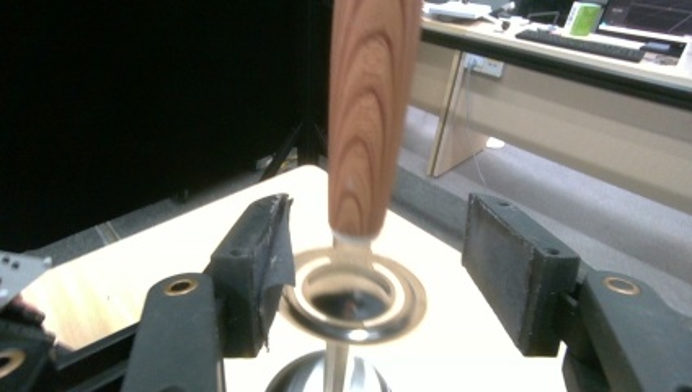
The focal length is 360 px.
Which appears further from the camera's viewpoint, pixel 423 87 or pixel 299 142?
pixel 423 87

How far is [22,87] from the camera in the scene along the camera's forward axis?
767 millimetres

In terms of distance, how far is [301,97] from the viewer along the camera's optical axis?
1383 mm

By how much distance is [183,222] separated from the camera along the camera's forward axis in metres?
0.541

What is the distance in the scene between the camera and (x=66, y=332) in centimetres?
38.8

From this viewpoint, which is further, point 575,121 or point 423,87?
point 423,87

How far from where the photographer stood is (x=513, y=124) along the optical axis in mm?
1636

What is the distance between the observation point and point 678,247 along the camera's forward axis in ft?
5.647

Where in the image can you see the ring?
(351,296)

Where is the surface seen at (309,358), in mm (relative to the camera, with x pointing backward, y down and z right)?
(-361, 166, -37)

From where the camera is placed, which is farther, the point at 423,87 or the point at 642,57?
the point at 423,87

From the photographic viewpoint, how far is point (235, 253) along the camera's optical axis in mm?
69

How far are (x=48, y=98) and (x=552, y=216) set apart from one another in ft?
6.835

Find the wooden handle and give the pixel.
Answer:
[371, 115]

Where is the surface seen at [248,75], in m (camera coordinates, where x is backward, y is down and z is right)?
(-1.206, -0.408, -0.329)

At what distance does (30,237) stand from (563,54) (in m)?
1.606

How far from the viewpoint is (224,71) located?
1.126m

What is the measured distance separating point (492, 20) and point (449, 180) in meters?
0.861

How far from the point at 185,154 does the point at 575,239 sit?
1769 millimetres
